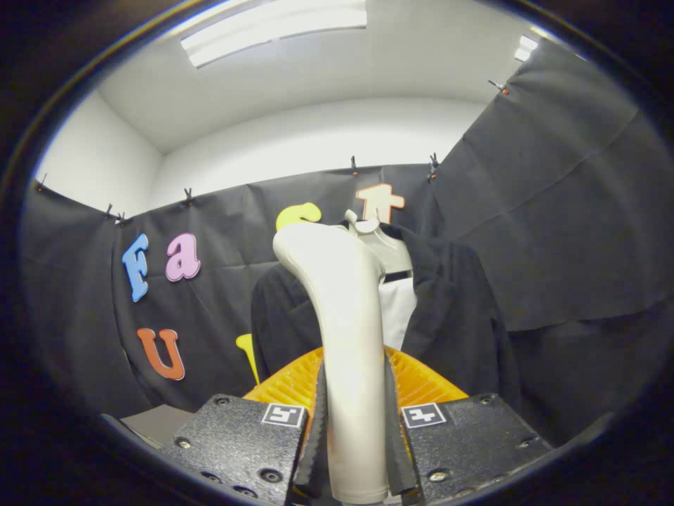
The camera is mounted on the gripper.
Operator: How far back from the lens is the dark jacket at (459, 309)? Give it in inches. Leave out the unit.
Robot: 12.1
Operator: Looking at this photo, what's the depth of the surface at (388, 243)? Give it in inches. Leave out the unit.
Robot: 14.9
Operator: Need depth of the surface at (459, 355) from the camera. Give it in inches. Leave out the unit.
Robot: 10.8
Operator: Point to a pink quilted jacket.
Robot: Pink quilted jacket not found.
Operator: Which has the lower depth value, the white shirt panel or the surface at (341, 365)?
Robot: surface at (341, 365)
